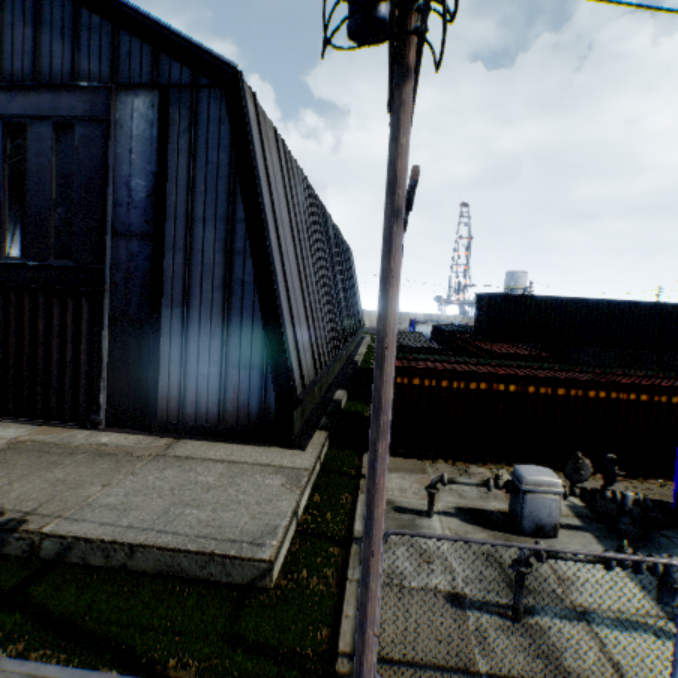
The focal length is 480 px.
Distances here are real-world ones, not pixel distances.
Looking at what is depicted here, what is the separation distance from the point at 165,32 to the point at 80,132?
394cm

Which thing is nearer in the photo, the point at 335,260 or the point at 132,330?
the point at 132,330

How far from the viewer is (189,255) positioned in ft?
47.4

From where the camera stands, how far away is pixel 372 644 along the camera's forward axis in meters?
5.25

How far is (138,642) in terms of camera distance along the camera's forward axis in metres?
6.99

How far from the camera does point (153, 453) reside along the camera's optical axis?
13.1 metres

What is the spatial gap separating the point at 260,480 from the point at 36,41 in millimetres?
14855

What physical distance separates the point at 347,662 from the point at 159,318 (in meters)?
10.8

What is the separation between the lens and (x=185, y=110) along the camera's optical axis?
14.1 m

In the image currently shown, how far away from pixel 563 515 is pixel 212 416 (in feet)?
33.0

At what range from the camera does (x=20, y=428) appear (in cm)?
1456

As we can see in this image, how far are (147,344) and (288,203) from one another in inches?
292

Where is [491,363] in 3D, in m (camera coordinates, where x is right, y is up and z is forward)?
(5.51, -0.89, 17.64)

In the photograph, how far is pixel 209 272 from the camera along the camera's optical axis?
47.4 ft

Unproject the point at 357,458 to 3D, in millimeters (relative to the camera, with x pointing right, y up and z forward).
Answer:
(584, -3930, 15984)

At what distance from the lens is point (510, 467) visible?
15.4m

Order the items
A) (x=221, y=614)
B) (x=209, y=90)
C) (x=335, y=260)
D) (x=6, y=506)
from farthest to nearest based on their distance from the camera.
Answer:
(x=335, y=260) → (x=209, y=90) → (x=6, y=506) → (x=221, y=614)

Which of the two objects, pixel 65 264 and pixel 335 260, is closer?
pixel 65 264

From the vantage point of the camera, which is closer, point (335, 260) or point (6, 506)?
point (6, 506)

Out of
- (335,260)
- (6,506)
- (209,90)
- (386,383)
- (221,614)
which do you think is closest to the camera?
(386,383)

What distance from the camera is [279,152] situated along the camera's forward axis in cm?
1791

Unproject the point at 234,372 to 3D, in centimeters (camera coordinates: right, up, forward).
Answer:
(-321, -102, 1460)

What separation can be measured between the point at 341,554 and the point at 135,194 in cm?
1174
